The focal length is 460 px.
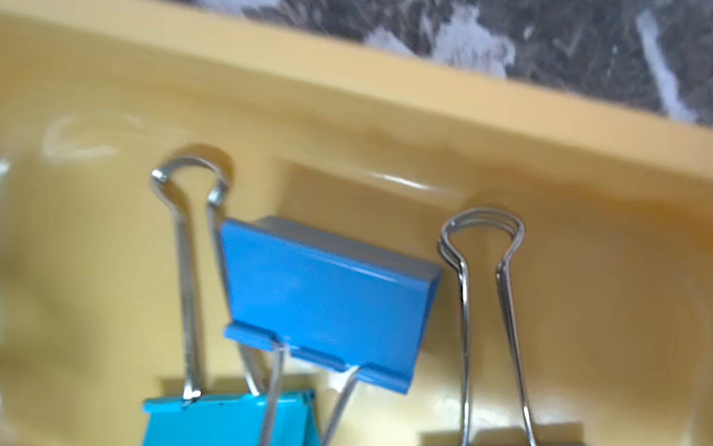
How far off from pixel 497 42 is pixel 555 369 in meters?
0.085

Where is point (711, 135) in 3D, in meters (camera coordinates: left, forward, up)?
(-0.044, 0.050, 0.011)

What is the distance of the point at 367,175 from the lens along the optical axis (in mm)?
132

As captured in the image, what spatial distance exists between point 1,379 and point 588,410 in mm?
185

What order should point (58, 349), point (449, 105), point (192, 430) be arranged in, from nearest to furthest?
point (449, 105), point (192, 430), point (58, 349)

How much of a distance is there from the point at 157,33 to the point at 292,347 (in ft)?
0.252

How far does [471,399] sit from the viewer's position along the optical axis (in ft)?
0.419

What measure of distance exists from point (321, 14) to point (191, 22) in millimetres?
70

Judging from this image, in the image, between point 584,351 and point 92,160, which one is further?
point 92,160

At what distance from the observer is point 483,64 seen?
0.122 meters

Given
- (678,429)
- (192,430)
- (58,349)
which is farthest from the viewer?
(58,349)

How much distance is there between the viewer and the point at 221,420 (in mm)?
145

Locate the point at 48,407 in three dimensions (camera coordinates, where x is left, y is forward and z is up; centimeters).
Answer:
(9.6, 17.2, -5.7)

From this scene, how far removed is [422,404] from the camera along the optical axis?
0.436ft

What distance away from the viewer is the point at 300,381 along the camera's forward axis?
14.4 cm

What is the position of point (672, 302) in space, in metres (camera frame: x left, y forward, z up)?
(-0.086, 0.109, -0.020)

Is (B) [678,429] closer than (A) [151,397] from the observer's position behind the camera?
Yes

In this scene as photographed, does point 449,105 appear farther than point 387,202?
No

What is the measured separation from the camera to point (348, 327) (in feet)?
0.384

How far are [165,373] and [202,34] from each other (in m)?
0.117

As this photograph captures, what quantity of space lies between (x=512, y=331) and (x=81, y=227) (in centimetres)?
13.1

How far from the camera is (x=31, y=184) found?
0.162 metres

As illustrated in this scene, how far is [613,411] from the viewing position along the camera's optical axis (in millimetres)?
116
